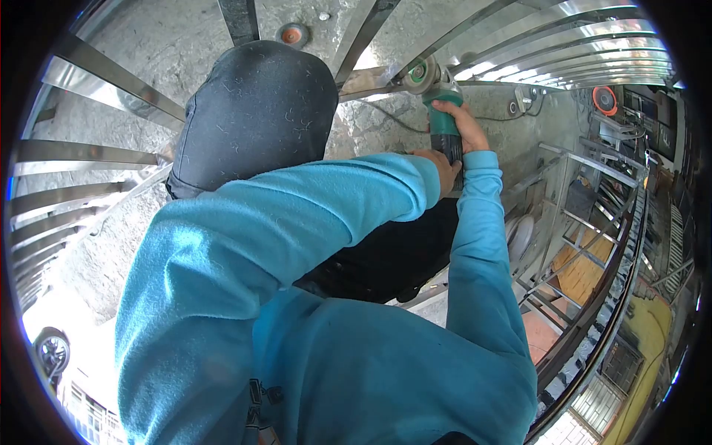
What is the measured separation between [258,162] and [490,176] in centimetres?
37.2

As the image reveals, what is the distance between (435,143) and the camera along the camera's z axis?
0.393 m

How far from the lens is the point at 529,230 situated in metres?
1.080

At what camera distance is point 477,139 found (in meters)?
0.356

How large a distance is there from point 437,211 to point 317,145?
0.372 metres

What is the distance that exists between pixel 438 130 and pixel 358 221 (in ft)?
0.990

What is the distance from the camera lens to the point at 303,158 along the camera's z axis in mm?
173

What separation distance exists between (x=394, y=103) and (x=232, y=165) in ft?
1.937

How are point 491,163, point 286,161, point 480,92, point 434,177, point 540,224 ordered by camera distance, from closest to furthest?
1. point 286,161
2. point 434,177
3. point 491,163
4. point 480,92
5. point 540,224

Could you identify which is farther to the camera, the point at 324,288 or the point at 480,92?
the point at 480,92

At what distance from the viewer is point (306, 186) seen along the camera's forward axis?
0.157 metres

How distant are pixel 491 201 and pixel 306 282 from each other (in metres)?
0.352

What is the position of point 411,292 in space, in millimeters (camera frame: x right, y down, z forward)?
(116, 156, 494)

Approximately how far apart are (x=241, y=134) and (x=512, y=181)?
3.876ft

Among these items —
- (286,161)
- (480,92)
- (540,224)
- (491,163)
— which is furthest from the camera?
(540,224)

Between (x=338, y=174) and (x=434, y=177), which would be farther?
(x=434, y=177)

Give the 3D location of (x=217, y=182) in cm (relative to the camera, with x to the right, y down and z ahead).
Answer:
(-10.8, -3.1, 14.7)

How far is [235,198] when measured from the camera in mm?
129

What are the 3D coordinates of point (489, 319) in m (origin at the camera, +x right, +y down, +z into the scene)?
(0.174, 0.129, 0.252)

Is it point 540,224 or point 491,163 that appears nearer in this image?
point 491,163

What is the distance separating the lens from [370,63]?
1.720ft

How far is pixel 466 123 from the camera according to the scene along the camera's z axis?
1.134 feet

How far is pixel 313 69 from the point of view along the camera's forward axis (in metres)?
0.133
